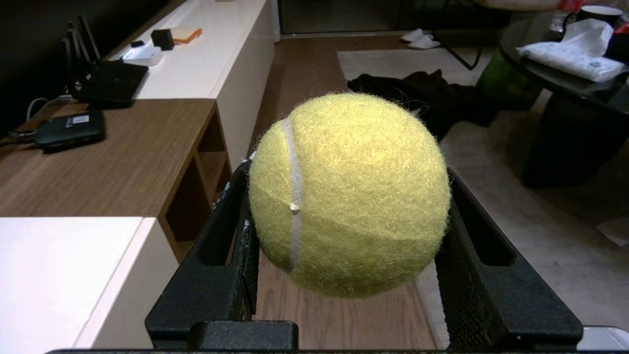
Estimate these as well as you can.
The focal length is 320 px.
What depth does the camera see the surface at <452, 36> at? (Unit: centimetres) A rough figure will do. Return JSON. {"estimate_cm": 220}
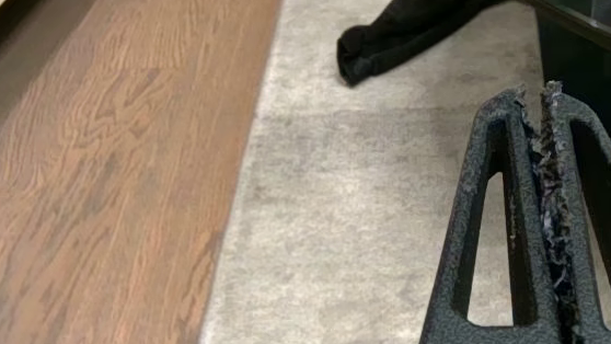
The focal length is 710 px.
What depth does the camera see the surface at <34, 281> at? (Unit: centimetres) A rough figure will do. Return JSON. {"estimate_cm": 101}
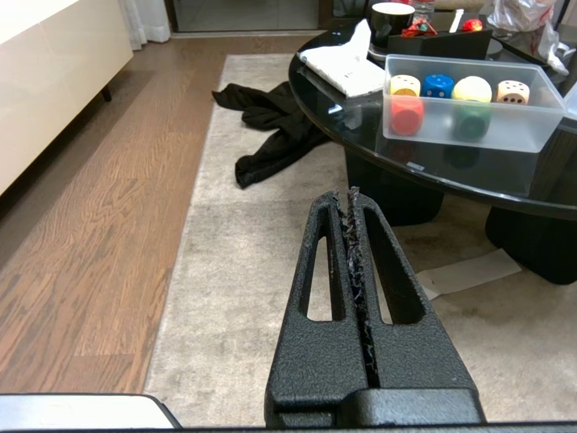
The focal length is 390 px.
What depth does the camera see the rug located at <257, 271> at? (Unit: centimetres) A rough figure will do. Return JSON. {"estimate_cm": 96}
